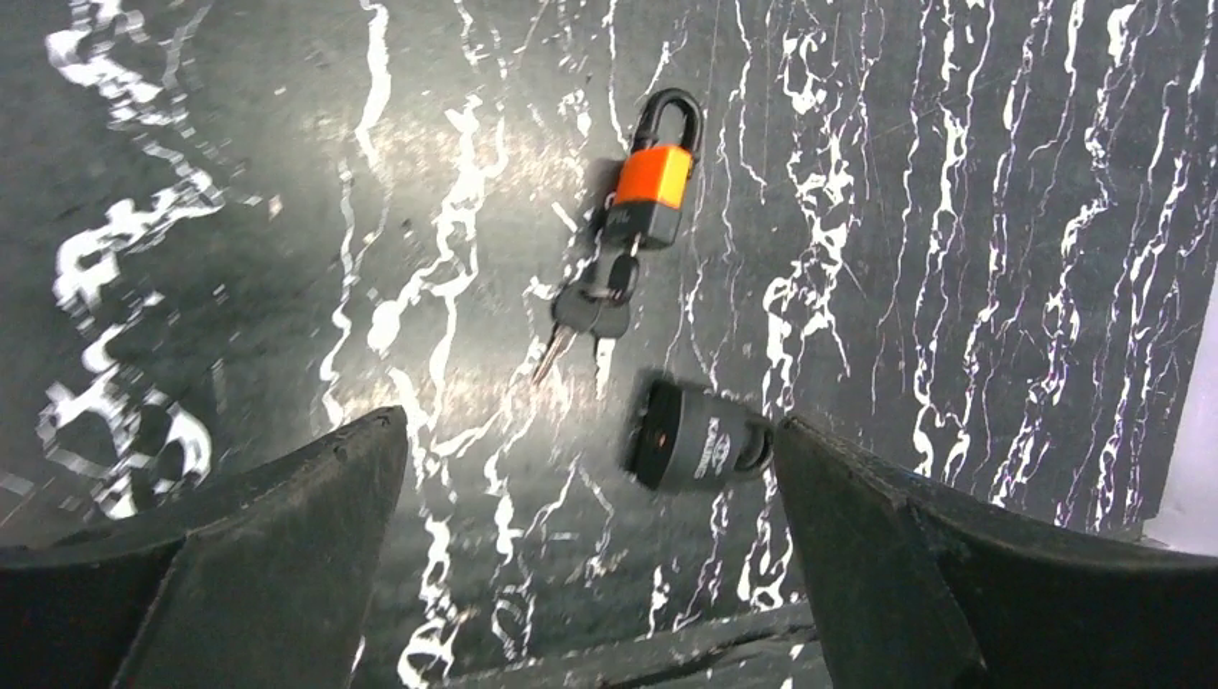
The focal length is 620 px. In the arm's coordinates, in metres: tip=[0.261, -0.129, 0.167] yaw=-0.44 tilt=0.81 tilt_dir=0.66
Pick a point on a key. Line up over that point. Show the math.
Key: at (575, 310)
Going straight down, the gripper lands at: (449, 337)
Gap right in the image ≈ 0.059 m
Gap up in the image ≈ 0.010 m
Image right, in the arm's axes = (cos(yaw), sin(yaw)) = (cos(-0.44), sin(-0.44)) = (0.905, -0.426)
Image up, in the arm's axes = (-sin(yaw), cos(yaw)) = (0.426, 0.905)
Move = gap right * image right + gap up * image up = 0.059 * (0.905, -0.426) + 0.010 * (0.426, 0.905) = (0.058, -0.016) m
New position = tip + move = (0.261, -0.129) + (0.058, -0.016) = (0.319, -0.145) m
Length of the move = sqrt(0.058^2 + (-0.016)^2) = 0.060 m
Lined up already (within 0.02 m)? 0.060 >= 0.02, so no
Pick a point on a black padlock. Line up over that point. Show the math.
Black padlock: at (700, 439)
Going straight down, the gripper lands at: (449, 337)
Gap right in the image ≈ 0.121 m
Gap up in the image ≈ -0.058 m
Image right, in the arm's axes = (cos(yaw), sin(yaw)) = (cos(-0.44), sin(-0.44)) = (0.905, -0.426)
Image up, in the arm's axes = (-sin(yaw), cos(yaw)) = (0.426, 0.905)
Move = gap right * image right + gap up * image up = 0.121 * (0.905, -0.426) + (-0.058) * (0.426, 0.905) = (0.085, -0.104) m
New position = tip + move = (0.261, -0.129) + (0.085, -0.104) = (0.346, -0.233) m
Length of the move = sqrt(0.085^2 + (-0.104)^2) = 0.134 m
Lined up already (within 0.02 m)? 0.134 >= 0.02, so no
